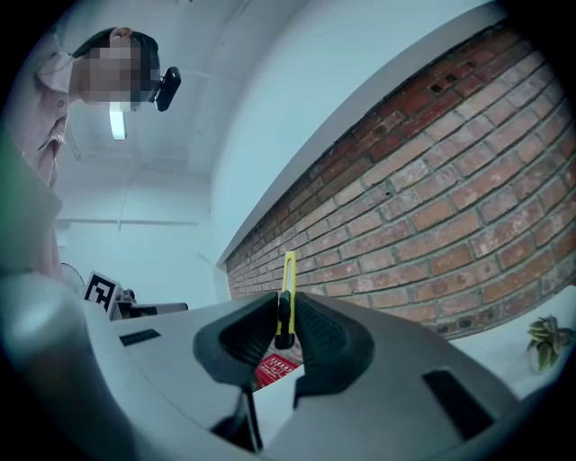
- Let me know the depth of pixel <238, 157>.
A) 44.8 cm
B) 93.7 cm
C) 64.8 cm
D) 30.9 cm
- B)
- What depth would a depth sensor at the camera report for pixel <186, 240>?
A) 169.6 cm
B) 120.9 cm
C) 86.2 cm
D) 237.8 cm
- A)
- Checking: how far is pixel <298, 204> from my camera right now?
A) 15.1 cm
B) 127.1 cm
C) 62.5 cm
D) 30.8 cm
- C)
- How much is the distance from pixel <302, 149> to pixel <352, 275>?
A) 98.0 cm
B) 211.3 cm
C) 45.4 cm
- C)
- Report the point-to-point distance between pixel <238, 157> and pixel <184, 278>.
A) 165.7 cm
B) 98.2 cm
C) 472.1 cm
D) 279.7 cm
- A)
